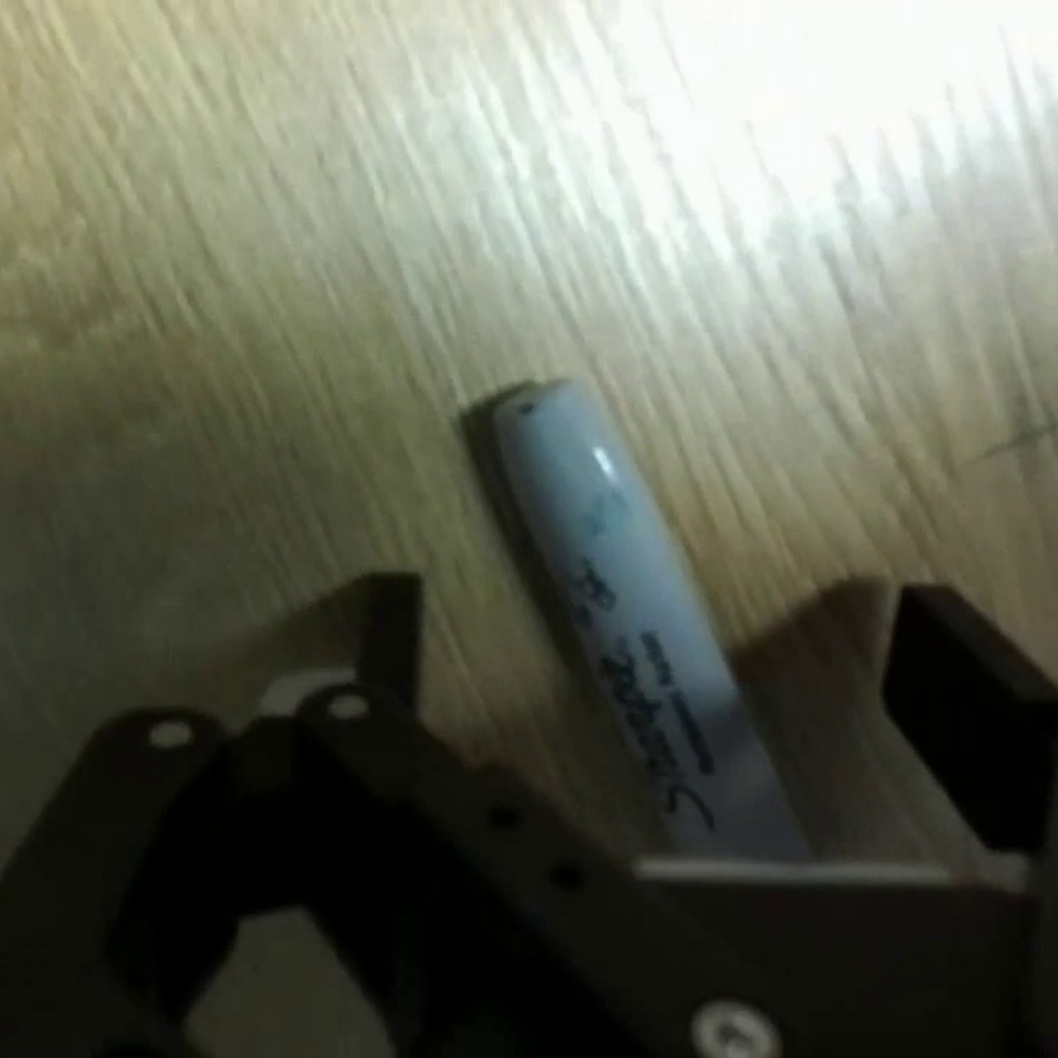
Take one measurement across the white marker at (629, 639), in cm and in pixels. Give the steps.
True size ≈ 2.0 cm
Endpoints: (587, 658), (703, 606)
Size in the image = √((703 − 587)² + (658 − 606)²) = 127 px
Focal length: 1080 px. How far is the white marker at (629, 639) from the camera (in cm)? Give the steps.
Depth = focal length × true size / size in the image = 1080 × 2.0 / 127 = 17.0 cm
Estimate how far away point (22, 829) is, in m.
0.176
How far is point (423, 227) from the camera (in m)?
0.163
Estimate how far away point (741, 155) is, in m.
0.164
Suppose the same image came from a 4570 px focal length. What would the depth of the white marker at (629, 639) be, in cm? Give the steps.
Depth = focal length × true size / size in the image = 4570 × 2.0 / 127 = 72.0 cm
